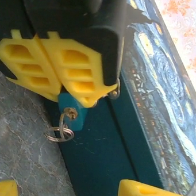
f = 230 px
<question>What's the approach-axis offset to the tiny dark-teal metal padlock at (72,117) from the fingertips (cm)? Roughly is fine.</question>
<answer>4</answer>
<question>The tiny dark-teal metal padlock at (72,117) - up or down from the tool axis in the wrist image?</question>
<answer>up</answer>
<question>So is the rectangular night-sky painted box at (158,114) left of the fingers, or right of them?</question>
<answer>right</answer>
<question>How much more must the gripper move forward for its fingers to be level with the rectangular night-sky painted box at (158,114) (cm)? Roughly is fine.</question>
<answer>7</answer>
